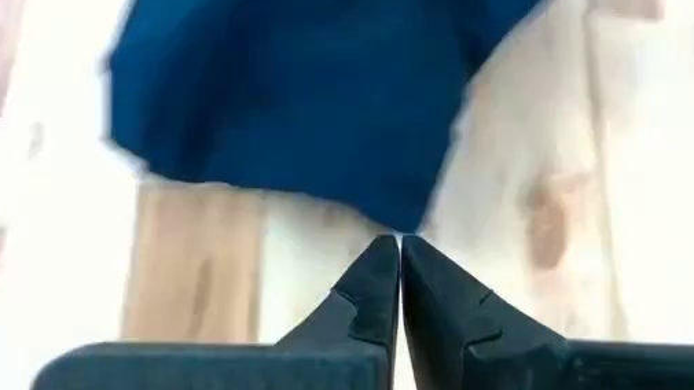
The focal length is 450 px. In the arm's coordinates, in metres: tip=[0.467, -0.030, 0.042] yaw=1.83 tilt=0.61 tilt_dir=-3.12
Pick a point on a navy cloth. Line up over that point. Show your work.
Navy cloth: pixel (308, 40)
Where the gripper would land: (367, 270)
Gap right in the image ≈ -0.023 m
Gap up in the image ≈ 0.076 m
Image right, in the arm's axes = (cos(yaw), sin(yaw)) = (cos(1.83), sin(1.83)) = (-0.256, 0.967)
Image up, in the arm's axes = (-sin(yaw), cos(yaw)) = (-0.967, -0.256)
Move = gap right × image right + gap up × image up = -0.023 × (-0.256, 0.967) + 0.076 × (-0.967, -0.256) = (-0.068, -0.042) m
New position = tip + move = (0.467, -0.030) + (-0.068, -0.042) = (0.399, -0.072) m
Length of the move = √((-0.068)² + (-0.042)²) = 0.080 m
Lined up to begin with (within 0.02 m)? 0.080 ≥ 0.02, so no
